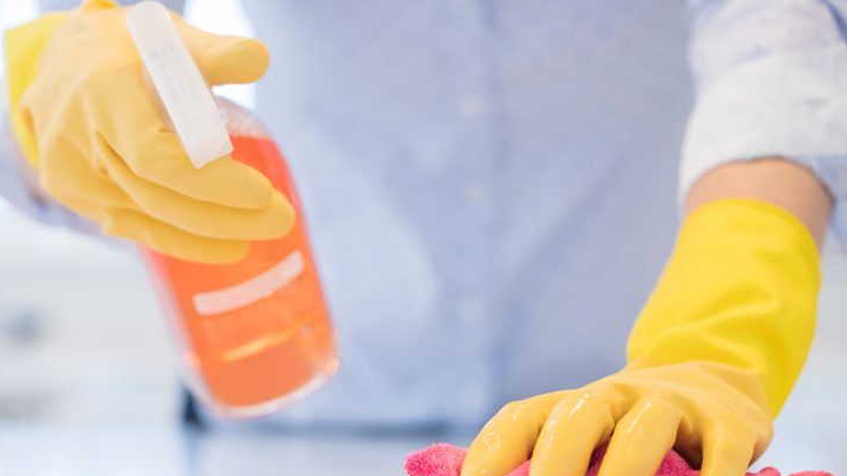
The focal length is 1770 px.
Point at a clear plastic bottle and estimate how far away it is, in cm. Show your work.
Position in the image: (250, 305)
Endpoints: (248, 110), (250, 415)
Apparent size = sqrt((250 - 248)^2 + (415 - 110)^2) = 305 px
Actual size ≈ 18.3 cm
Distance = focal length * actual size / apparent size = 1770 * 18.3 / 305 = 106.2 cm
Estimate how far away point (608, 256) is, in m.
1.43
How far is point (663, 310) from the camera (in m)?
1.03
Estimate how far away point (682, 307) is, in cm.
102.5
